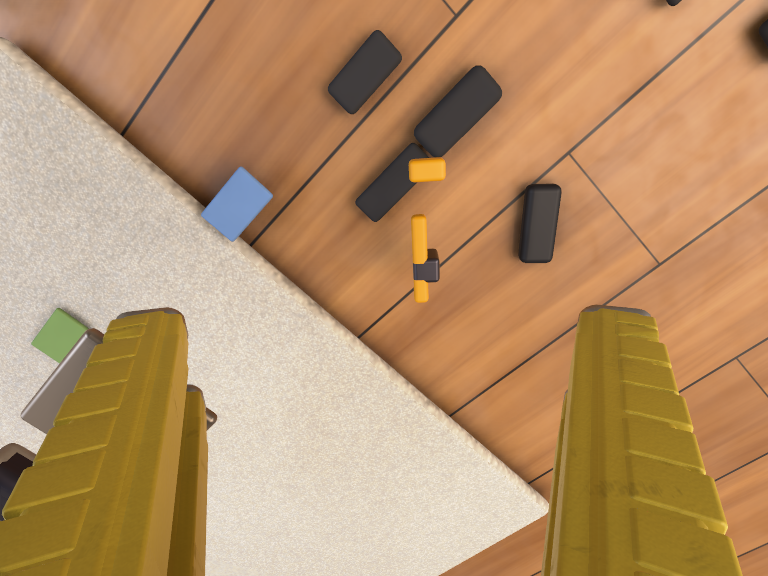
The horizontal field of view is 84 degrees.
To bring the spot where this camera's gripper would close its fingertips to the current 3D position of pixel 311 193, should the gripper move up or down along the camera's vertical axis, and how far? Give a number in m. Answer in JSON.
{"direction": "up", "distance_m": 0.097}

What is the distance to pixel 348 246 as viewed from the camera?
0.345 m

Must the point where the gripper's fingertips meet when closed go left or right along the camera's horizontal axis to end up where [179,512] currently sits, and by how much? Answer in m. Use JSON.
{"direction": "left", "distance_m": 0.048}

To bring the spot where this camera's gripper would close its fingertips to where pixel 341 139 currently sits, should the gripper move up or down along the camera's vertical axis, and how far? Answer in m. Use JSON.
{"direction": "up", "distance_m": 0.133}

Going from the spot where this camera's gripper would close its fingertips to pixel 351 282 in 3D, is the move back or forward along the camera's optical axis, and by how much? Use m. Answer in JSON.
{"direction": "forward", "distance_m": 0.213}

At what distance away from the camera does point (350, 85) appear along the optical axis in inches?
11.19

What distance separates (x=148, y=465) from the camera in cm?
7.9

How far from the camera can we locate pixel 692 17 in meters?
0.271

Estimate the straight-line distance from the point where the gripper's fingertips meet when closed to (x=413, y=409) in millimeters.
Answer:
255

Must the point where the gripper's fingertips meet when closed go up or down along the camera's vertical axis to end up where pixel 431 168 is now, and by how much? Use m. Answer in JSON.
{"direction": "up", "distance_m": 0.096}

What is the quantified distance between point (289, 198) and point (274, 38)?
10.7cm

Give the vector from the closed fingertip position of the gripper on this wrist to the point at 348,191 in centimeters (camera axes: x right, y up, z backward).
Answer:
(-2.5, 9.8, -18.2)

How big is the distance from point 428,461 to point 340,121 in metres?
0.310

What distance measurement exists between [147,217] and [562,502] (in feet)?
1.104

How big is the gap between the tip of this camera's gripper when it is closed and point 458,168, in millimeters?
213

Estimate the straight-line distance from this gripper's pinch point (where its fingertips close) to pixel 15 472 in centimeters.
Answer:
16.7

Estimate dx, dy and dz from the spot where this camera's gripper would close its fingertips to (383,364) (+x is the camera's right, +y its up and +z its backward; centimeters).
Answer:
(0.1, -4.1, -22.8)

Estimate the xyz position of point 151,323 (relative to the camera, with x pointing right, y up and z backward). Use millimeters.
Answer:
(-69, -10, -127)

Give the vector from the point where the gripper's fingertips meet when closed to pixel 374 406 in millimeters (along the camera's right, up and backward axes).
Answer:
(-7, -81, -239)

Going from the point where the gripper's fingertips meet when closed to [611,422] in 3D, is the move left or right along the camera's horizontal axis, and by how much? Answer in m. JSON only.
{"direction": "right", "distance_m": 0.046}
